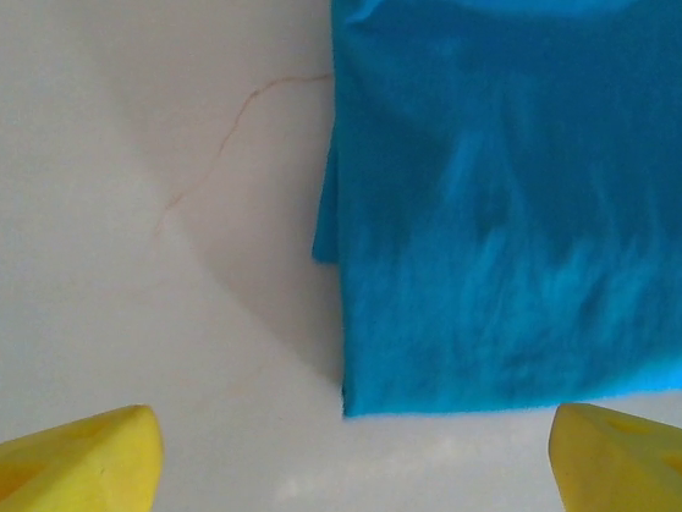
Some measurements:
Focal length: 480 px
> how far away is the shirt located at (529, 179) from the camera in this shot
0.159 metres
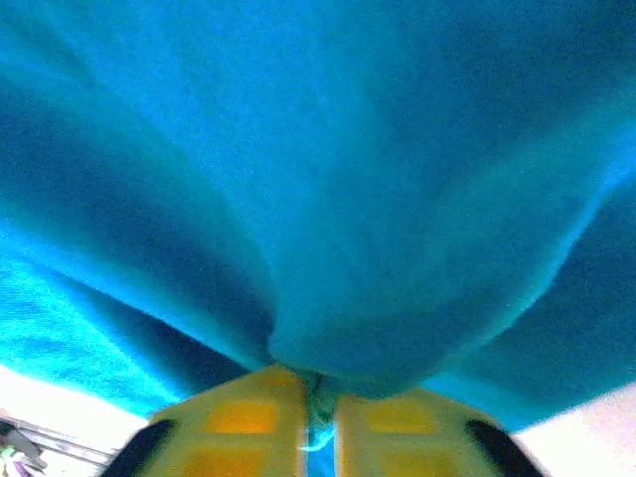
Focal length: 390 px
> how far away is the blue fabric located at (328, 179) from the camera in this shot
0.081 metres
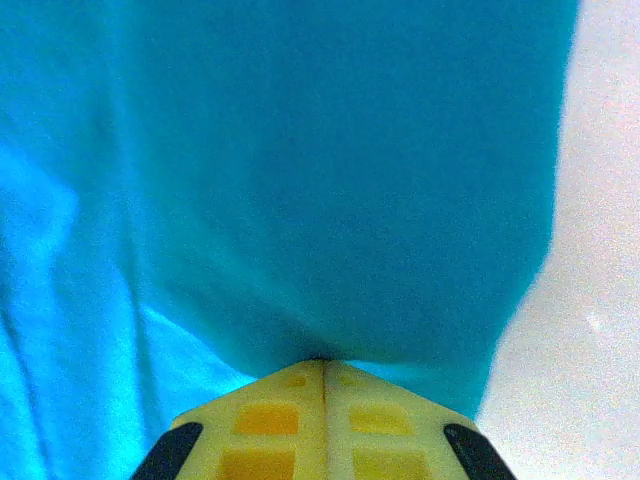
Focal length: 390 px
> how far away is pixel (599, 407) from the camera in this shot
0.083 metres
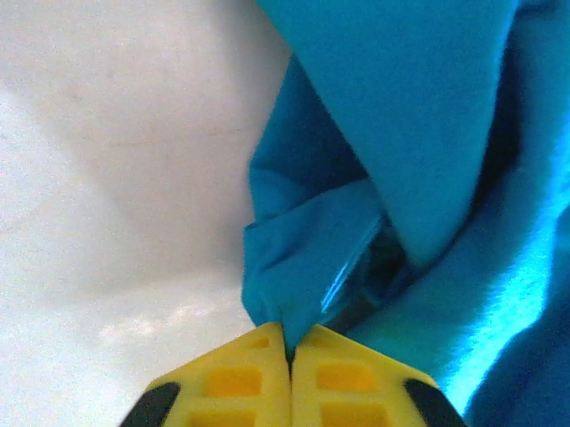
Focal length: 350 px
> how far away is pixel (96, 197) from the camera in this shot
0.102 metres
